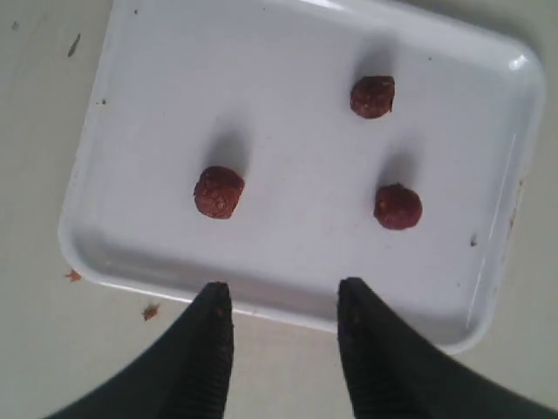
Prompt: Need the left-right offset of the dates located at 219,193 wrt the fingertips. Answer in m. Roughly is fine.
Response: left 0.03 m

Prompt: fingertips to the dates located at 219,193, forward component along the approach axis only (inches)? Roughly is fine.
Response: about 5 in

